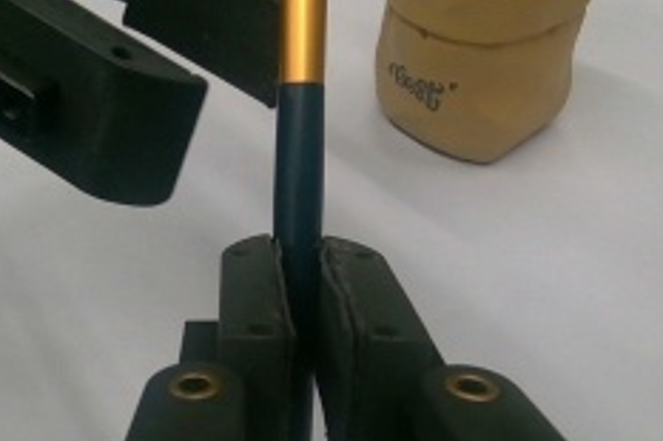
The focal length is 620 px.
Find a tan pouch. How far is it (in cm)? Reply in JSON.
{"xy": [482, 46], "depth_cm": 23.0}
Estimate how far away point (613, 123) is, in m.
0.273
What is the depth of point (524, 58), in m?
0.234
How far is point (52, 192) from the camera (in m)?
0.310
